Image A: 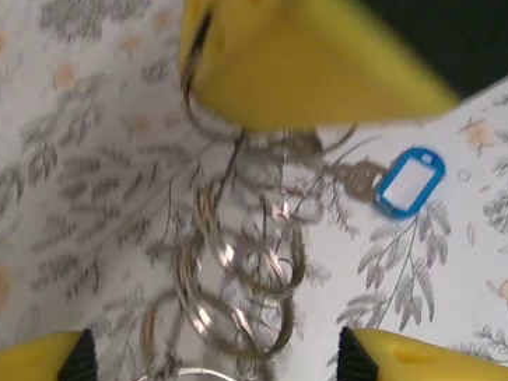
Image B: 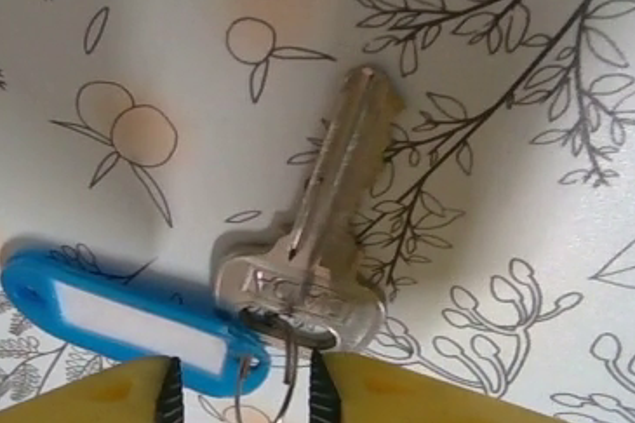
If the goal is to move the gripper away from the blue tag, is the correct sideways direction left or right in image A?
left
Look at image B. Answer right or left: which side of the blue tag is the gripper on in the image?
right
